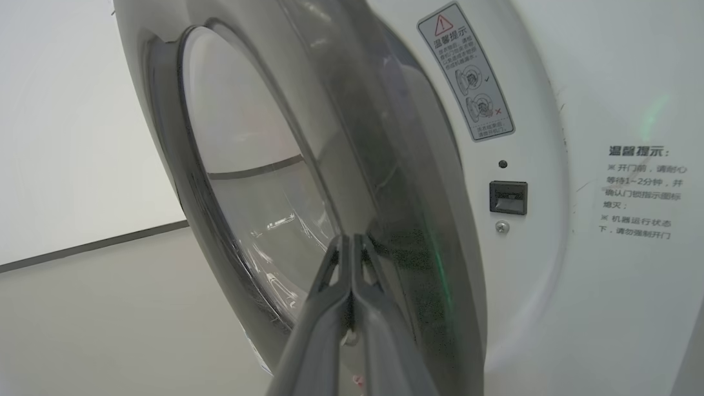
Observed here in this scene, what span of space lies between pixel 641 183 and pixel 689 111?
0.034 meters

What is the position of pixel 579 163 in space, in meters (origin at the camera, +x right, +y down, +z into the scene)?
(0.114, -0.017, 0.162)

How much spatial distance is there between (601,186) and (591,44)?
0.066 meters

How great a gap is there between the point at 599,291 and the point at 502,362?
10.5cm

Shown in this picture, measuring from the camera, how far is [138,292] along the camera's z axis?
1.087m

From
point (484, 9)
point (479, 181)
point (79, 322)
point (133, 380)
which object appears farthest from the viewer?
point (79, 322)

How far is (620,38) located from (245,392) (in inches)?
30.68

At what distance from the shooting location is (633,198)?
146 mm

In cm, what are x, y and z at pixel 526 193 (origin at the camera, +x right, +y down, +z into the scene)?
(10.3, -0.2, 19.2)

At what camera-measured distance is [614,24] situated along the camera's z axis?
0.414 feet

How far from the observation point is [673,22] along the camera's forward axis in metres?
0.115

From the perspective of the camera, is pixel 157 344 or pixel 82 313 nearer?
pixel 157 344

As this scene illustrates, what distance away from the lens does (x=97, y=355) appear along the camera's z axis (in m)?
0.834

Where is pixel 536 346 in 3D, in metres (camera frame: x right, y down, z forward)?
(0.125, 0.101, 0.220)

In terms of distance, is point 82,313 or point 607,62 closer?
point 607,62

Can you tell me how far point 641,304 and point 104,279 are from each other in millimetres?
1567

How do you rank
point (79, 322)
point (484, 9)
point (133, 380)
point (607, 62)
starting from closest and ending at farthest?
1. point (607, 62)
2. point (484, 9)
3. point (133, 380)
4. point (79, 322)

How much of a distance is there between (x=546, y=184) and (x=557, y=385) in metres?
0.138

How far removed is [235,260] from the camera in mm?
411

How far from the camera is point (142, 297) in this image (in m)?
1.051

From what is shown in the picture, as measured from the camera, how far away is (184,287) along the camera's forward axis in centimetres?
104.5

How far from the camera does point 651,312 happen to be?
160 millimetres
